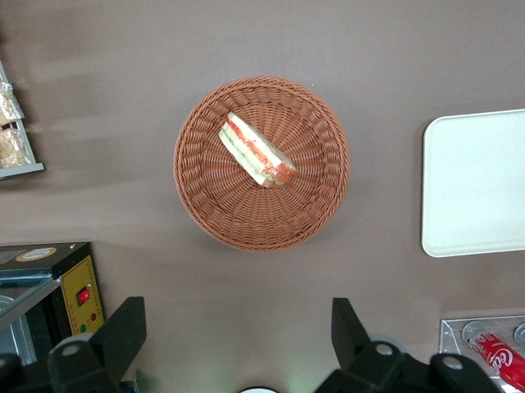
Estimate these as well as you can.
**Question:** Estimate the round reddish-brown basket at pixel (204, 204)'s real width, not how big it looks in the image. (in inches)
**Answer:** roughly 11.4 inches

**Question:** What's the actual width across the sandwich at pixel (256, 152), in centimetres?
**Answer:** roughly 5.6 centimetres

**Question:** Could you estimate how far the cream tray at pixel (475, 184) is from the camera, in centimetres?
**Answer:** roughly 58.6 centimetres

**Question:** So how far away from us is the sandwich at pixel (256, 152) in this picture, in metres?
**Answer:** roughly 0.469 metres

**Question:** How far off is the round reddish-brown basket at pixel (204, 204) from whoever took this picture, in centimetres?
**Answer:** roughly 57.0 centimetres

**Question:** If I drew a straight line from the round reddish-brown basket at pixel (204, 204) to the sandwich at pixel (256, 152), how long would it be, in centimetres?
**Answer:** roughly 15.9 centimetres

